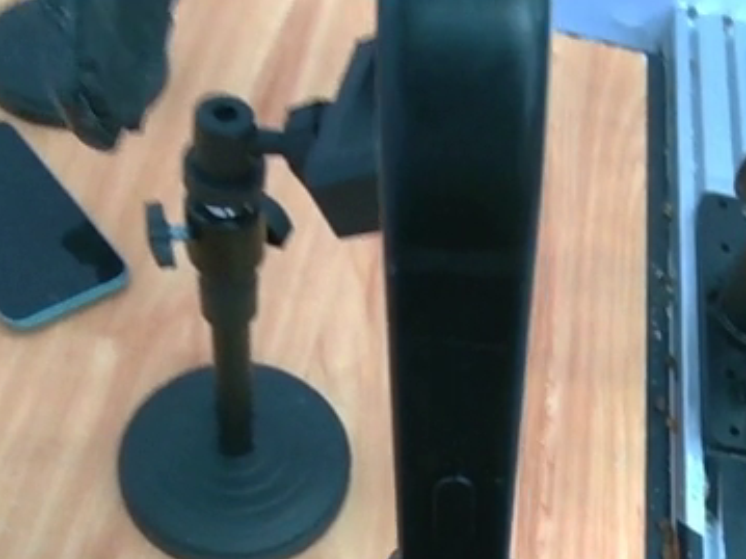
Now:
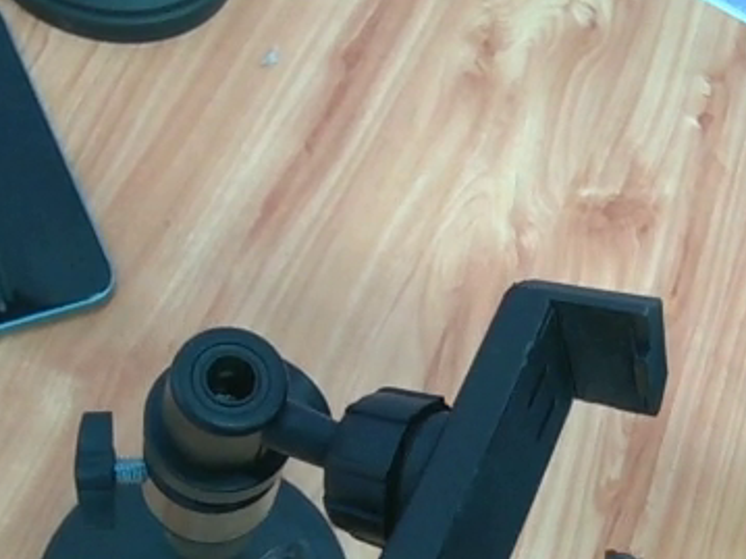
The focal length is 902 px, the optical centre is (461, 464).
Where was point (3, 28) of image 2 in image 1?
[16, 134]
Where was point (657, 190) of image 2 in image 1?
hidden
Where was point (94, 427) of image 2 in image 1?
[155, 211]
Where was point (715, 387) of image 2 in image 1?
[585, 266]
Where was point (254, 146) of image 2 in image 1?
hidden
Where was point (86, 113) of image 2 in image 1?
[84, 176]
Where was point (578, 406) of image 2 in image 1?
hidden
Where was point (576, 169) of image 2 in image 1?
hidden
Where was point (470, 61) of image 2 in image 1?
hidden
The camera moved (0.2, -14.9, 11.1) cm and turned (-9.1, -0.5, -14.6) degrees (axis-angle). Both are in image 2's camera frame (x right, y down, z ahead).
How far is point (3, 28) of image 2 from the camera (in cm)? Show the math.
Match in image 1: (16, 134)
Lens distortion: small
With the camera's turn undone = (16, 134) rotated by (9.1, 0.5, 14.6) degrees = (112, -150)
Disparity in y = -150 - 28 = -178 px
Pixels from centre = -150 - 464 = -614 px
Depth = (focal length * move down - pixels from centre * move ahead) / disparity = (902 * (-14.9) - (-614) * 11.1) / (-178) = (-13439.8 - (-6815.4)) / (-178) = -6624.4 / (-178) = 37.2 cm
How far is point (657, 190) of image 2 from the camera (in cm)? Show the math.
Match in image 1: hidden, so can't triangulate
Estimated depth: about 44.8 cm
